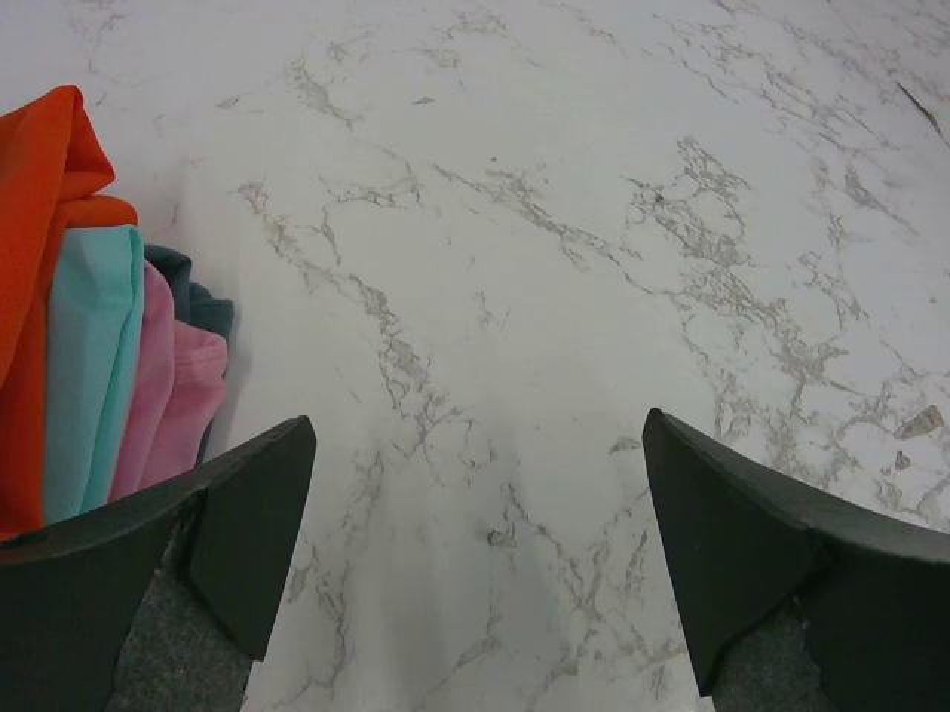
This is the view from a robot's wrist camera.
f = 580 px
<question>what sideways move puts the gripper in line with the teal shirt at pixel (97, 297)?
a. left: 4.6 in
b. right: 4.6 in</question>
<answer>a</answer>
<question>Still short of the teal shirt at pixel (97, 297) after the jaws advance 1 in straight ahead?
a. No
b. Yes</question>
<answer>b</answer>
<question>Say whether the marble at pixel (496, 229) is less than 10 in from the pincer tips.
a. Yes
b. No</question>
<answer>a</answer>
